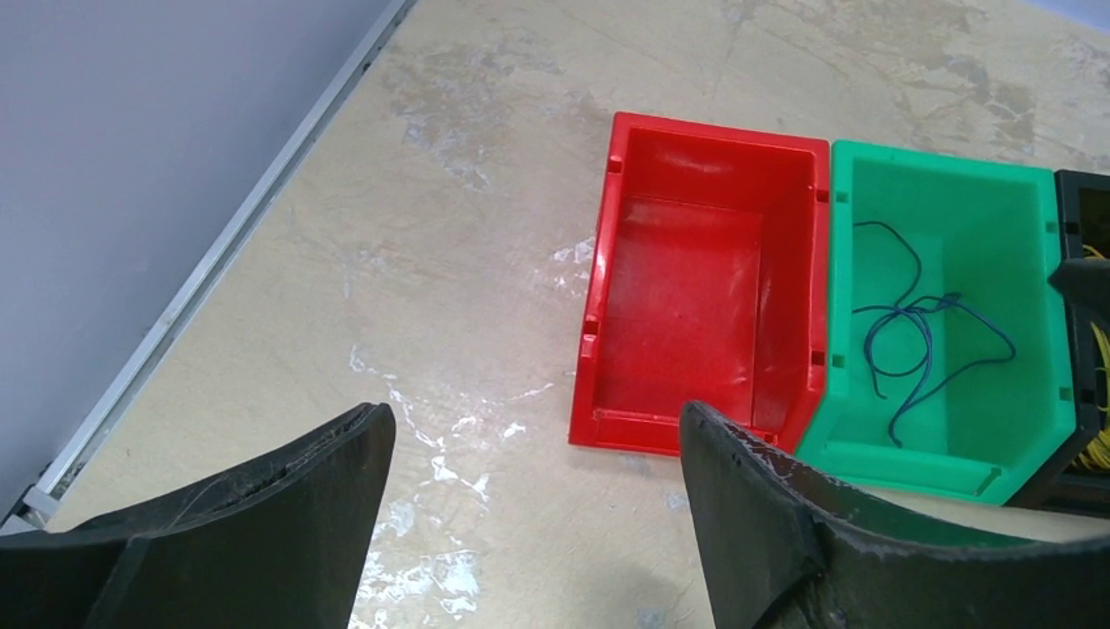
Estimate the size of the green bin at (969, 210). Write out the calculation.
Real span ≈ 18.1 cm
Edge pixels: (930, 492), (969, 160)
Apparent span = √((969 - 930)² + (492 - 160)²) = 334 px
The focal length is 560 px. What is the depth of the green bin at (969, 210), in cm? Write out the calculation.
Distance from the camera = focal length · real span / apparent span = 560 · 18.1 / 334 = 30.3 cm
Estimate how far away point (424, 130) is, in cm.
39.3
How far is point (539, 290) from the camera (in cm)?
36.5
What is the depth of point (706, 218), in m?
0.376
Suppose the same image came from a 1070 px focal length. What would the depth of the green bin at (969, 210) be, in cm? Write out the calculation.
Distance from the camera = focal length · real span / apparent span = 1070 · 18.1 / 334 = 58.0 cm
